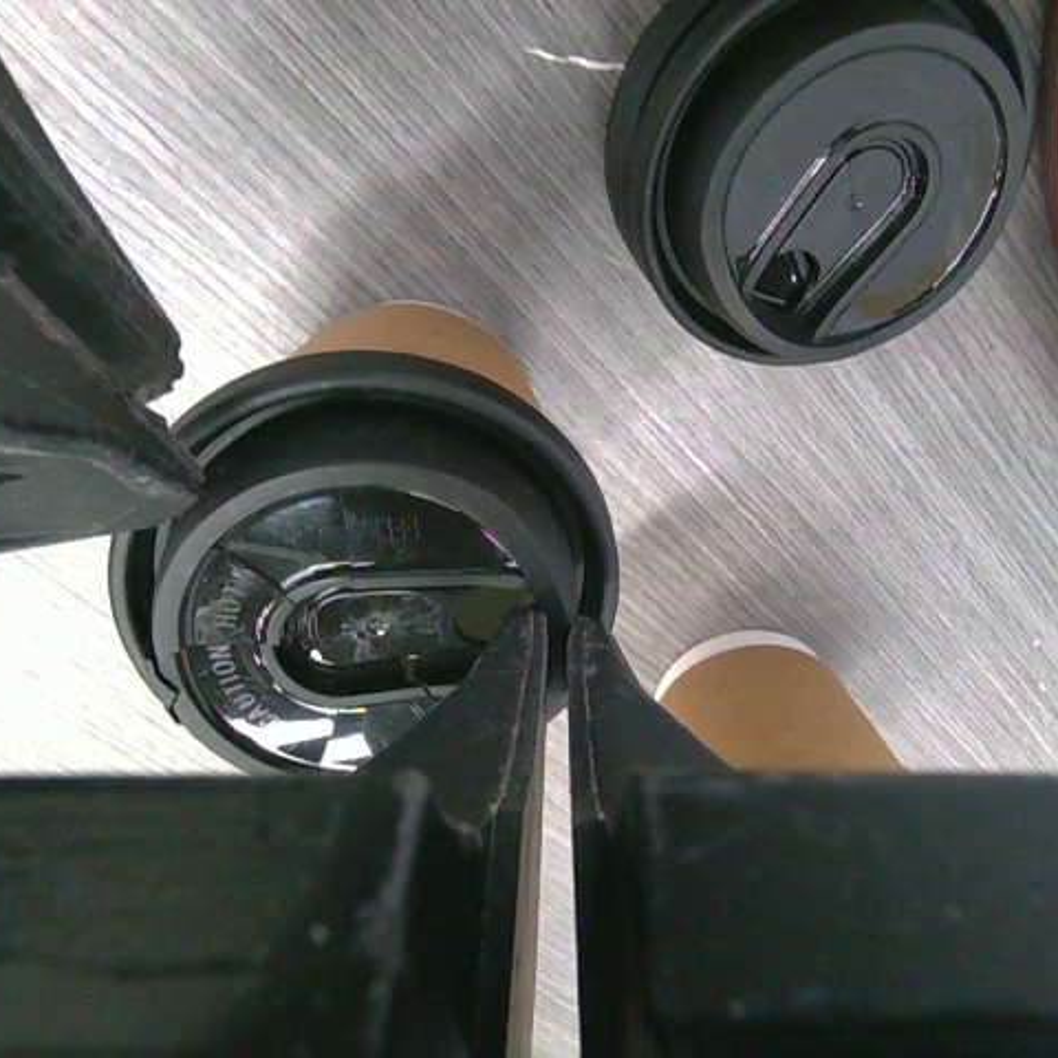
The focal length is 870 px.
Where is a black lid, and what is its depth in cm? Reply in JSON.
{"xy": [816, 159], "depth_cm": 17.1}
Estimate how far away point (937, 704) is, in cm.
30.6
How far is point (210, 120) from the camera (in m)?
0.20
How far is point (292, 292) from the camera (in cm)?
22.1
